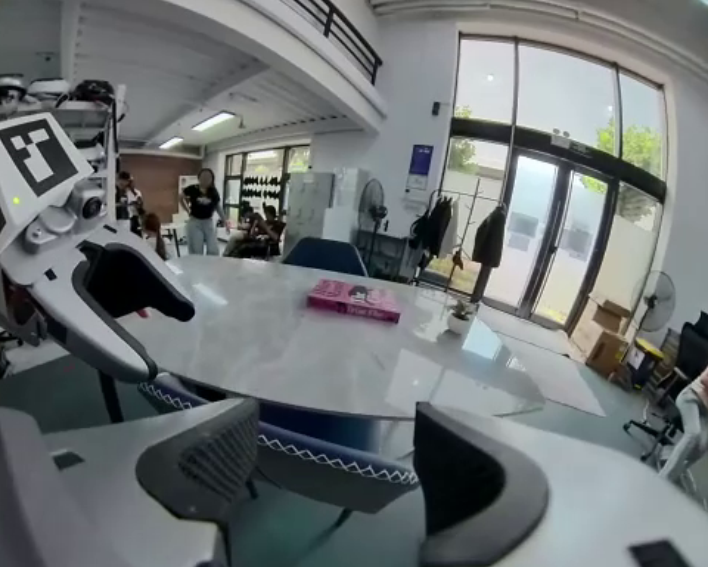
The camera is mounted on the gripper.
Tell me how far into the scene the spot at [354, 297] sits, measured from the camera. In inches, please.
Somewhere near 24.3 inches.
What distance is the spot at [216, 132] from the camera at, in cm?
407.2 centimeters, roughly.
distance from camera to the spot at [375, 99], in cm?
Somewhere near 275.2 centimeters.
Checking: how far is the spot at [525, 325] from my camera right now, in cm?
275.6 centimeters or so.
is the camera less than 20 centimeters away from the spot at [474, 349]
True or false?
false
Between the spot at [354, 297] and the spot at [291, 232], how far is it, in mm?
My estimate is 3754 millimeters.
